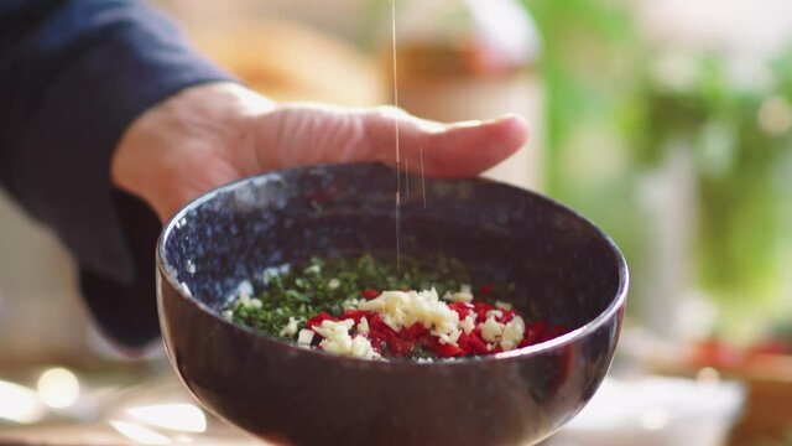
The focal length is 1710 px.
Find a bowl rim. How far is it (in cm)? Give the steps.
Position in the image: (390, 363)
Edge pixels: (156, 255), (624, 304)
Size in the image = sqrt((624 - 156)**2 + (304 - 255)**2) = 471 px
Actual size ~ 14.3 cm
Distance from the camera = focal length * actual size / size in the image = 1710 * 14.3 / 471 = 51.9 cm
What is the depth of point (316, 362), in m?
0.493
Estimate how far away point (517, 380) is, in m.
0.497
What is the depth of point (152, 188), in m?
0.683
